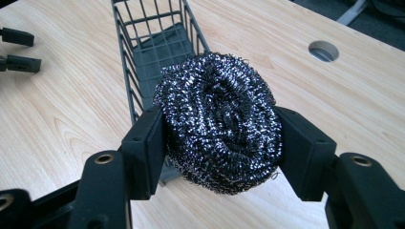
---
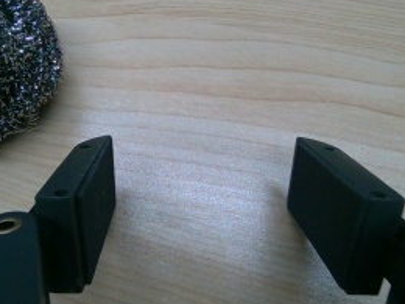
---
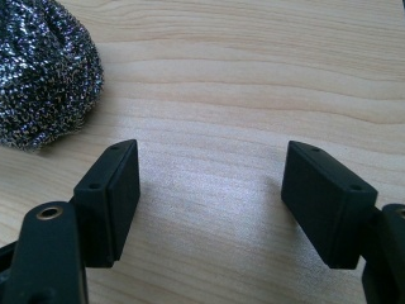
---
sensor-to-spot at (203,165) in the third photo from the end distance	8.1 cm
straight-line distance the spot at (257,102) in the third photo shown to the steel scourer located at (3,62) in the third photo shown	10.1 cm
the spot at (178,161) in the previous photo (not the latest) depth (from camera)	11.5 cm
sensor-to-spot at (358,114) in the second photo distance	13.0 cm
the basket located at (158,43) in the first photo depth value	32.6 cm
